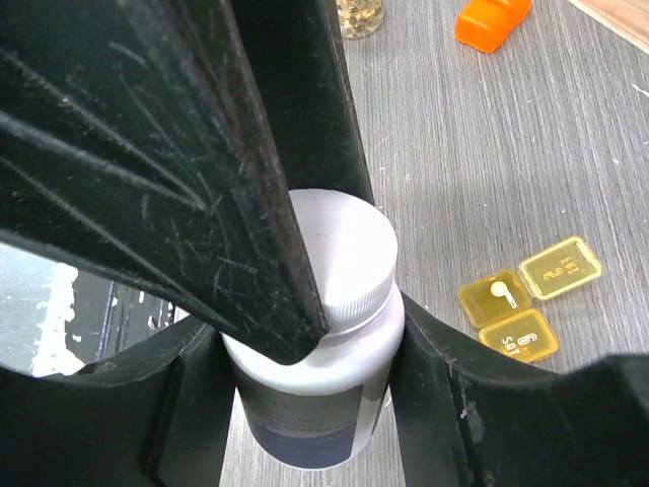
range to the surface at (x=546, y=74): 320 millimeters
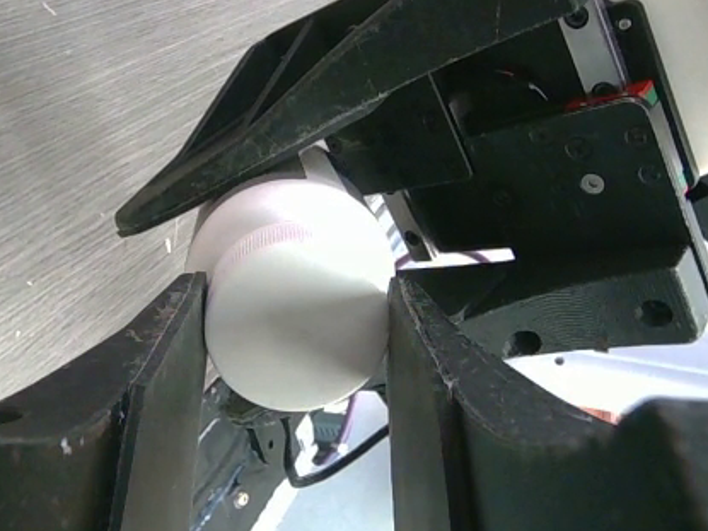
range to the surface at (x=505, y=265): 193 millimeters
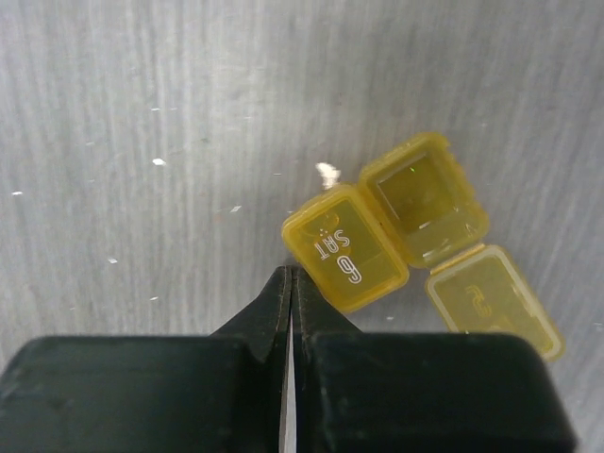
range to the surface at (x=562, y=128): 124 millimeters
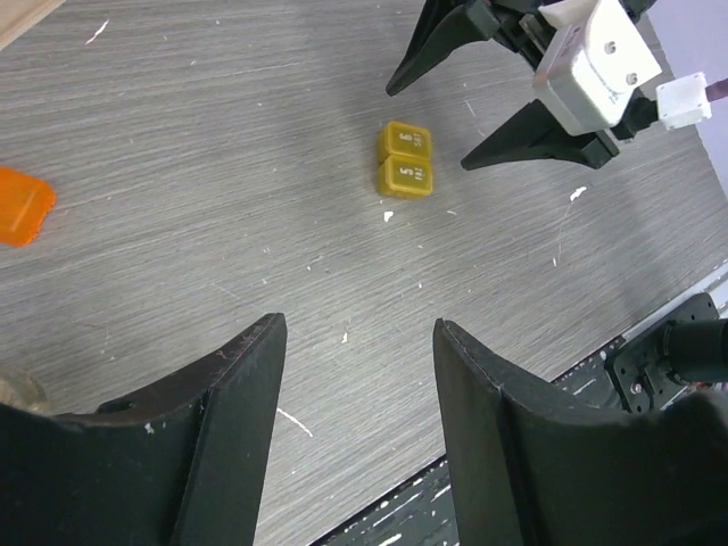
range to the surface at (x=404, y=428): 335 millimeters
